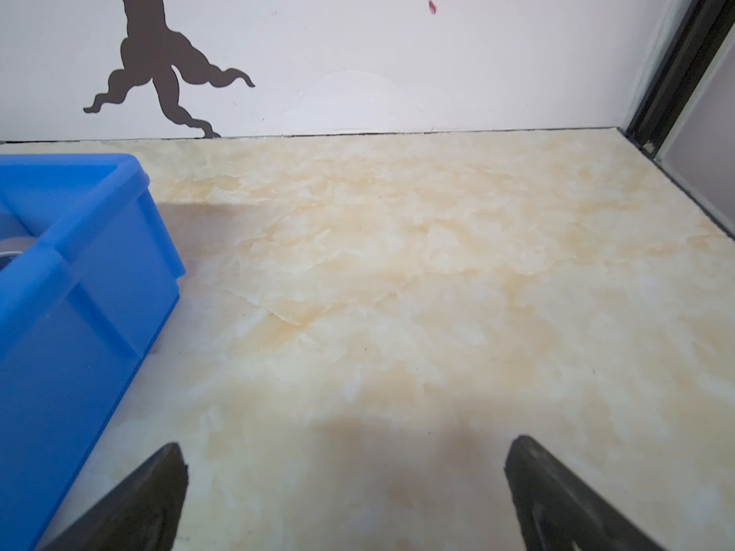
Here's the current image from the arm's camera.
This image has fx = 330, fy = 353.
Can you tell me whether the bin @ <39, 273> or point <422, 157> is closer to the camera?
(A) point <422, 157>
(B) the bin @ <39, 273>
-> B
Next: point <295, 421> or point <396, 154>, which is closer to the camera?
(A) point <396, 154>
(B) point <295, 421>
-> B
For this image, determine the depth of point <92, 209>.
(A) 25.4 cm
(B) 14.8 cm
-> B
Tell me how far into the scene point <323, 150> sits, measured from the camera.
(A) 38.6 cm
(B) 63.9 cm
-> A
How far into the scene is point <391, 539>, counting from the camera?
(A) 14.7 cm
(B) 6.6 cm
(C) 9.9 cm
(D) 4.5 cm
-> A
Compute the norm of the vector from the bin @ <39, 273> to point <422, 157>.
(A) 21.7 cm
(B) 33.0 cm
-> B
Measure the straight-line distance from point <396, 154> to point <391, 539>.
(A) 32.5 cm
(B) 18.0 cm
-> A
